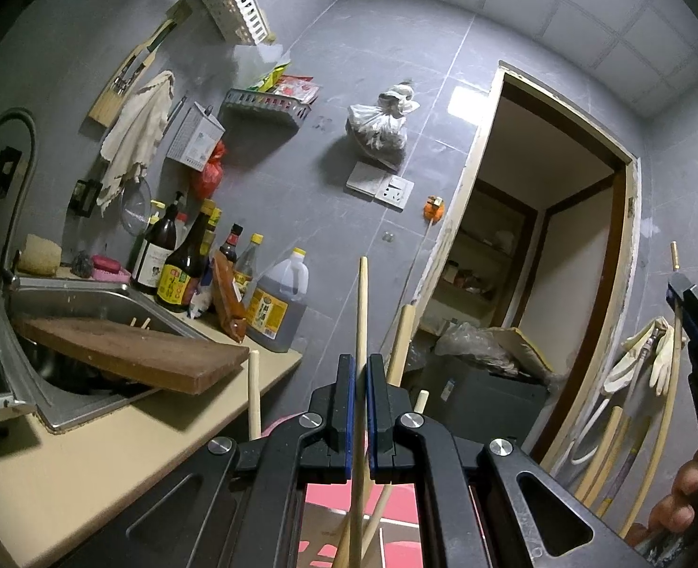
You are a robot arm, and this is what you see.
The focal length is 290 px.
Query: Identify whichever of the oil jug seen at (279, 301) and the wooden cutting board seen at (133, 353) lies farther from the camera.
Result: the oil jug
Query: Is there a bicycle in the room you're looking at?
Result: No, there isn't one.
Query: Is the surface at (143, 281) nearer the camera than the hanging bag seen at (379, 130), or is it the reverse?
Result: the surface at (143, 281)
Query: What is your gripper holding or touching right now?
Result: A thin, pale wooden stick.
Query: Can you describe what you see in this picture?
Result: I see a grey-tiled kitchen with a metal sink and bottles on a counter to the left, bags and a basket on the wall, a doorway to the right, and black gripper jaws around a thin wooden stick in front.
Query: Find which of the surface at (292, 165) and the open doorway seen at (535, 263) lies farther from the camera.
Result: the open doorway seen at (535, 263)
